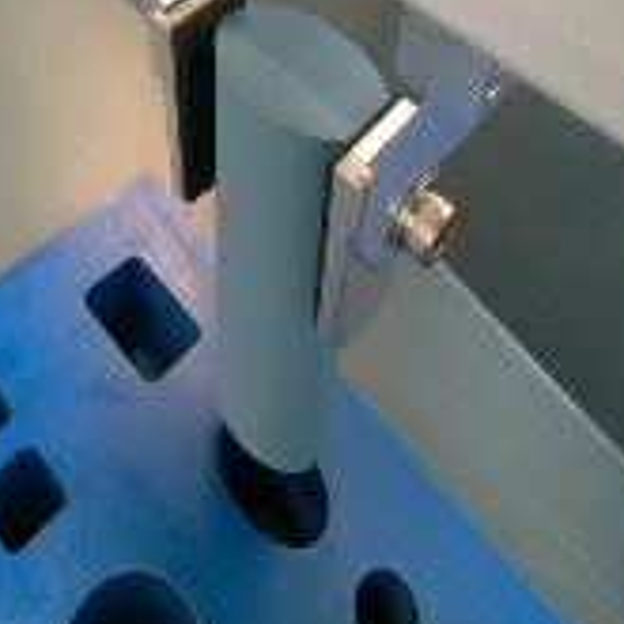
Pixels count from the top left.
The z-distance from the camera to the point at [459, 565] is 20.8 cm.
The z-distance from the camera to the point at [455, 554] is 21.0 cm.
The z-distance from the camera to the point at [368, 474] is 21.7 cm.
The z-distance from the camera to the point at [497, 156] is 31.7 cm.
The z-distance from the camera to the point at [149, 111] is 35.7 cm.
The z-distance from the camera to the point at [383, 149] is 11.5 cm.
